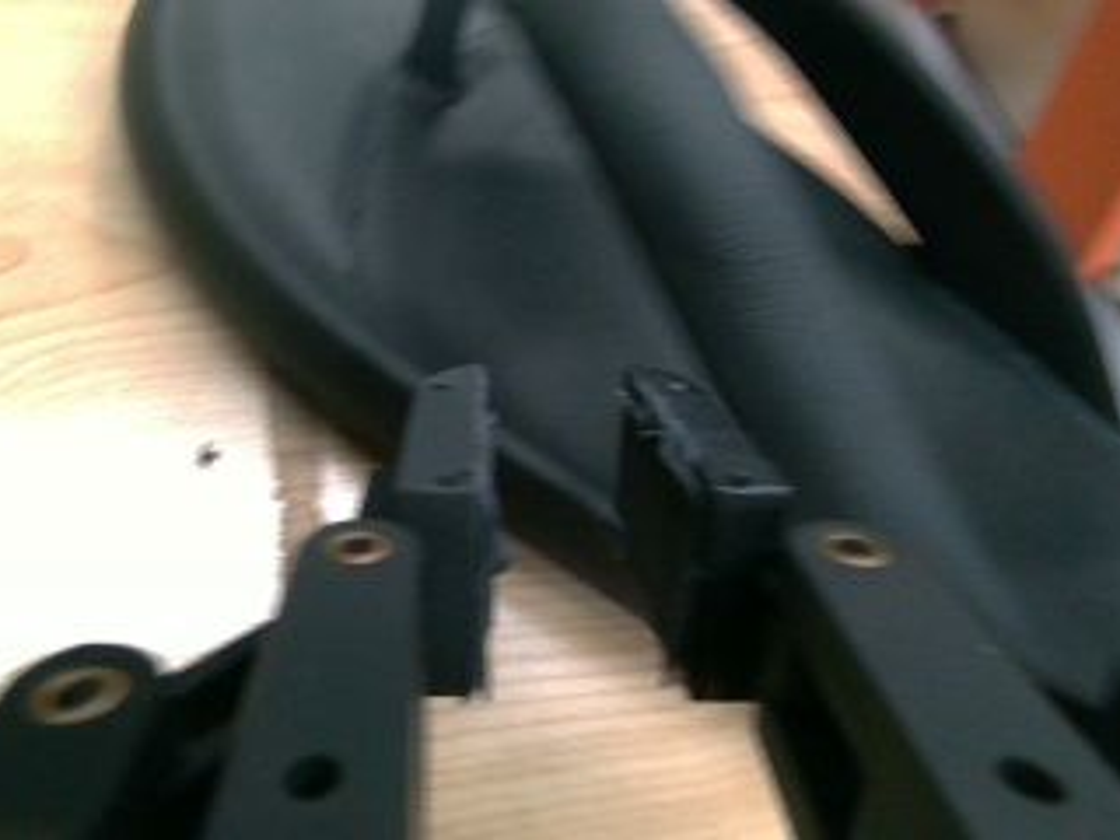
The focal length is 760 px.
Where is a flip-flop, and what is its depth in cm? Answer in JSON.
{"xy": [477, 183], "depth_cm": 16.0}
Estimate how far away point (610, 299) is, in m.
0.149
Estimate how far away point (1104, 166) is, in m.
0.178
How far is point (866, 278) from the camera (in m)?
0.167
